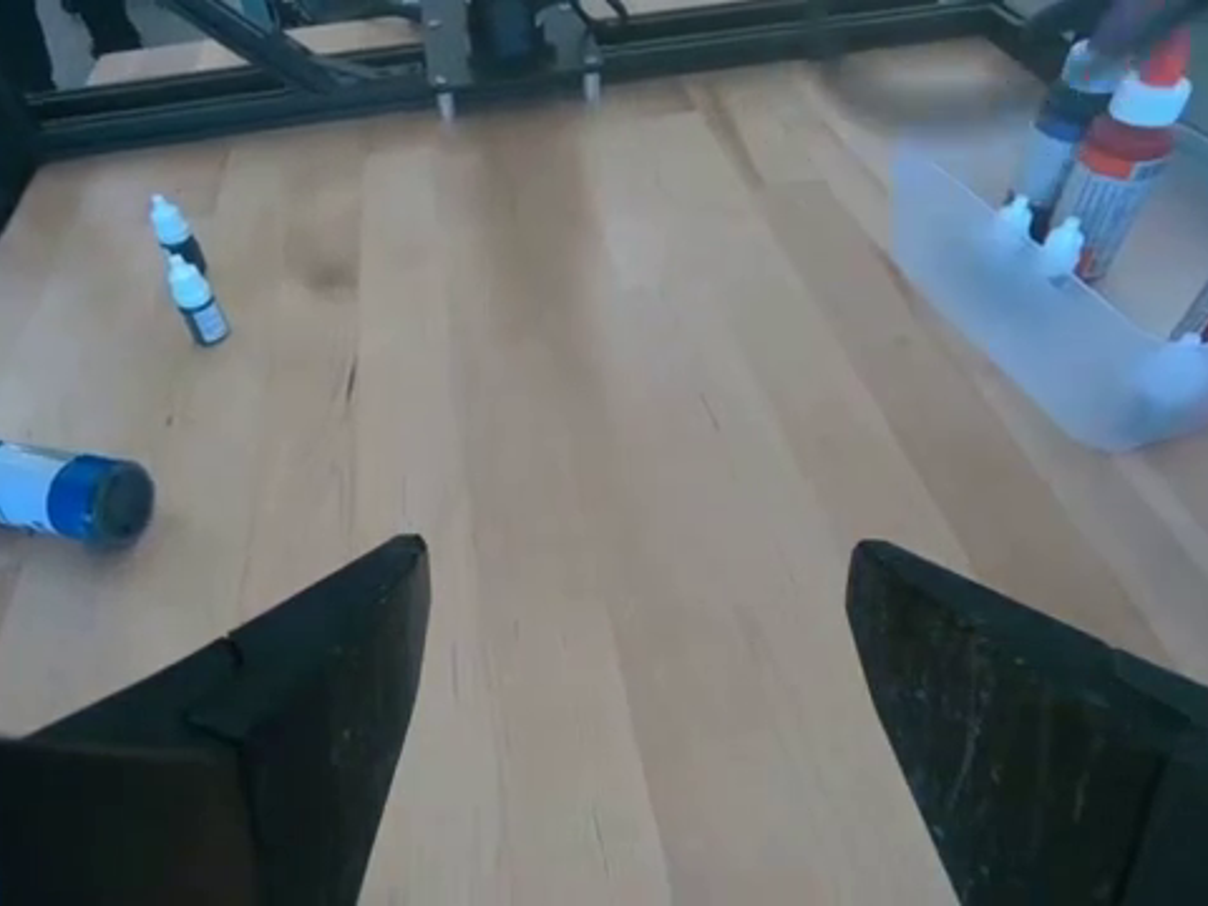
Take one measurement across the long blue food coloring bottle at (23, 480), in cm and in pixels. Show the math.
Physical span: about 3.4 cm
Opposite edges: (15, 528), (29, 446)
Apparent span = sqrt((29 - 15)^2 + (528 - 446)^2) = 83 px
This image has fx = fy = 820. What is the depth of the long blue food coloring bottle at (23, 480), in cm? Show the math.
Distance = focal length * physical span / apparent span = 820 * 3.4 / 83 = 33.6 cm
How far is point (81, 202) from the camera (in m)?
0.544
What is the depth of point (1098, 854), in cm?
6.5
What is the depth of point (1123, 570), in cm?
30.5
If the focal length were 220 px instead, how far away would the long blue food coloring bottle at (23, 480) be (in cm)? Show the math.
Distance = focal length * physical span / apparent span = 220 * 3.4 / 83 = 9.0 cm
